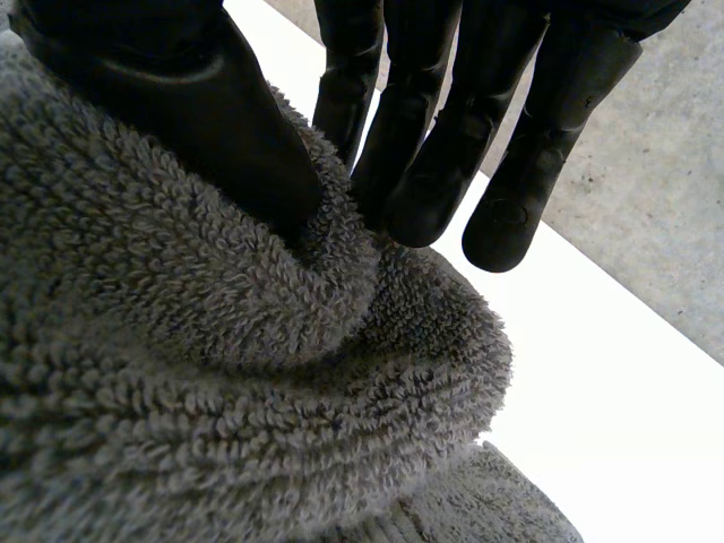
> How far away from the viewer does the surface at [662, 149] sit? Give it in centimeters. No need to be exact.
52
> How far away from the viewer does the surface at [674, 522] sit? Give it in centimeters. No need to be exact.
32
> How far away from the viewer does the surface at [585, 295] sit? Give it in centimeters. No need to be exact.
48
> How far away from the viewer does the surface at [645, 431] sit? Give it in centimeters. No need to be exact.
37
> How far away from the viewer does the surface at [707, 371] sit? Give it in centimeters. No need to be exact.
50
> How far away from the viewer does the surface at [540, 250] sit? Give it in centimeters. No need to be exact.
51
